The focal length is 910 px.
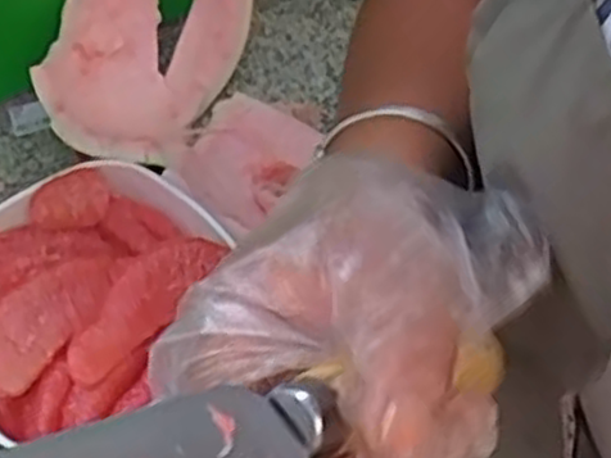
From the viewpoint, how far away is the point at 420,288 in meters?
0.208

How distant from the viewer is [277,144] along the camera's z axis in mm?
581

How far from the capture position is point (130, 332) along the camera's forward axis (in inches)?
18.25

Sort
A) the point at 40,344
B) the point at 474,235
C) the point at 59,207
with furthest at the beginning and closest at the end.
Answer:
the point at 59,207, the point at 40,344, the point at 474,235

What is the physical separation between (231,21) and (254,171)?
11.7cm

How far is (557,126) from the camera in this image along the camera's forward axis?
9.38 inches

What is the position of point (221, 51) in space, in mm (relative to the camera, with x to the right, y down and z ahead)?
(-58, -122, 621)

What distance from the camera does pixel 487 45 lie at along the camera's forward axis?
0.882ft

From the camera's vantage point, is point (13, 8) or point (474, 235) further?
point (13, 8)

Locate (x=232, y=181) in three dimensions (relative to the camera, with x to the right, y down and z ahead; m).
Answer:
(-0.045, -0.029, 0.557)

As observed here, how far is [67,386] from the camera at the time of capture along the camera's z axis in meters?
0.455

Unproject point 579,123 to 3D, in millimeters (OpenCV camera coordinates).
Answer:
(68, -26, 233)

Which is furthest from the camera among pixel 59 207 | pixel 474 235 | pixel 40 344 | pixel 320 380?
pixel 59 207

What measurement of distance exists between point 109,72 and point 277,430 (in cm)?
45.4

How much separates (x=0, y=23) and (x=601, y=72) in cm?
50.8

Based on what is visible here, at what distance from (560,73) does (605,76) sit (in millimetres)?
13

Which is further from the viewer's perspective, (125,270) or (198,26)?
(198,26)

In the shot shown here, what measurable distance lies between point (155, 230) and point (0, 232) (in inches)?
3.49

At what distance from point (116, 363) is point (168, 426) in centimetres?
28.7

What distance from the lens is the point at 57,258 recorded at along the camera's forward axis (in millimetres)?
489

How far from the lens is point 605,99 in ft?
0.738

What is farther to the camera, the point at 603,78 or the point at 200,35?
the point at 200,35

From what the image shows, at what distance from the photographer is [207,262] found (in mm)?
483
